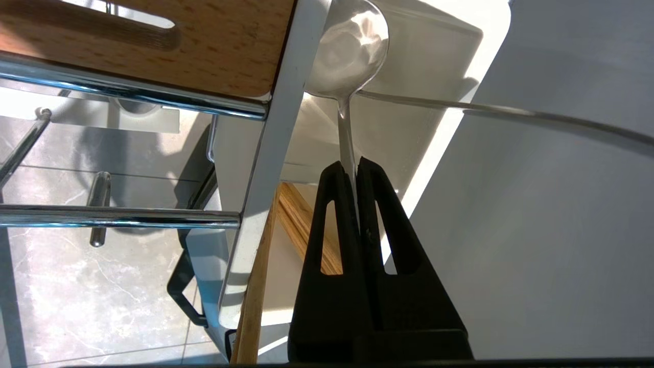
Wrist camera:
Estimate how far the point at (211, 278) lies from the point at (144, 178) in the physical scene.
359 millimetres
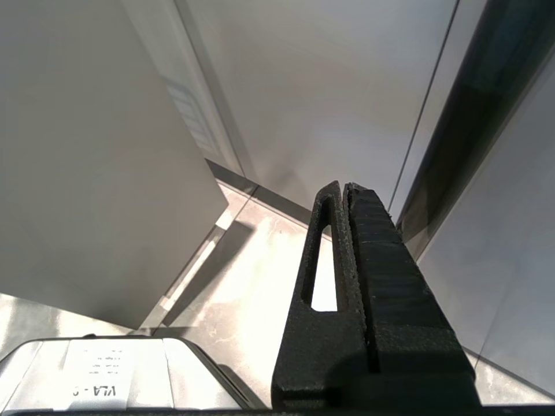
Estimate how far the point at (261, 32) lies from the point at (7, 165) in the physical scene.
279 millimetres
